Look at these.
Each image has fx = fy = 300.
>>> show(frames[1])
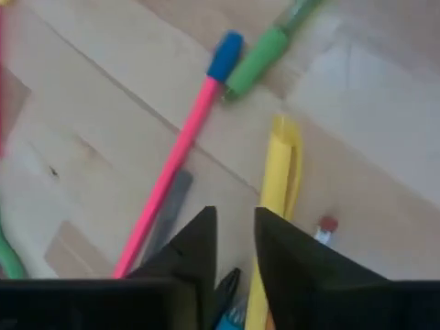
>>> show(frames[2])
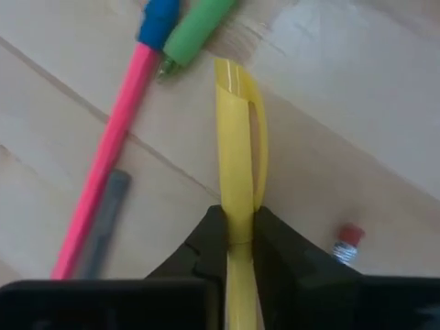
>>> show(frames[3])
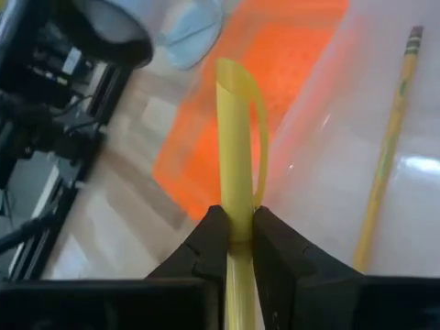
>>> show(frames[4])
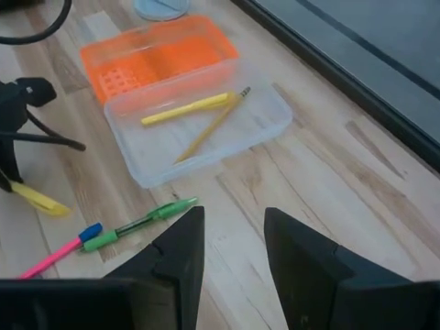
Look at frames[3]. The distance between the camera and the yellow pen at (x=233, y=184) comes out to 10.0 cm.
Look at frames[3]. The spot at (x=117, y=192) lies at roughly 43.6 cm from the camera.
